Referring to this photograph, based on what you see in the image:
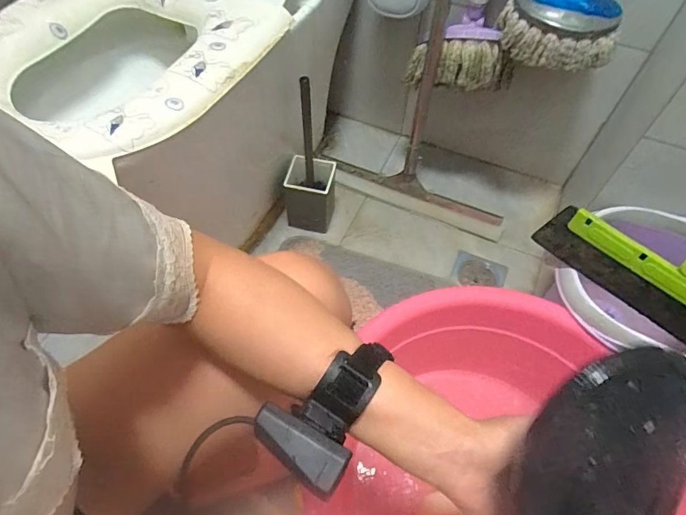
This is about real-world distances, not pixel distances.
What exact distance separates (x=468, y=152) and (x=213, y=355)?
901mm

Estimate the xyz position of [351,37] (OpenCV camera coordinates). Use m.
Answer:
(0.016, -0.426, 0.860)

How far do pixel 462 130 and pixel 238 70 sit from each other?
1.930 feet

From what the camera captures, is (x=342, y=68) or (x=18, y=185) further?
(x=342, y=68)

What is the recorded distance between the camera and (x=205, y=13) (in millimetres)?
647

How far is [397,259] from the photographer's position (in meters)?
0.919

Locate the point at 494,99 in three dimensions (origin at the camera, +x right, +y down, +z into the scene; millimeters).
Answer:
(307, -319, 898)

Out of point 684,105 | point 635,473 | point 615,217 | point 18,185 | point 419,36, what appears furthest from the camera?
point 419,36

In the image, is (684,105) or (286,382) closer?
(286,382)

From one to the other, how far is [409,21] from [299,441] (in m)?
0.799

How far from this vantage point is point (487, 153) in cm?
105.6

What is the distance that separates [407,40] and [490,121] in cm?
25.0

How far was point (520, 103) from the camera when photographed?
35.38 inches

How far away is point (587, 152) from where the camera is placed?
93.7 cm

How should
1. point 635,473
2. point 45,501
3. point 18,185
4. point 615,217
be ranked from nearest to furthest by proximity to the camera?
point 18,185 → point 45,501 → point 635,473 → point 615,217

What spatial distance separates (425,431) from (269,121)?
0.760 metres

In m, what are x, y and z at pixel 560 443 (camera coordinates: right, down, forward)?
(0.123, 0.105, 0.245)

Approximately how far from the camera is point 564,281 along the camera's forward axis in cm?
65.1

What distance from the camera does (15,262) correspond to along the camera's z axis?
19.0cm

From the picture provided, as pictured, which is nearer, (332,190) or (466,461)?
(466,461)

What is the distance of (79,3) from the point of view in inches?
27.09

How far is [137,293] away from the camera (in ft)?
0.820

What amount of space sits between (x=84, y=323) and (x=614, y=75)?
923 millimetres
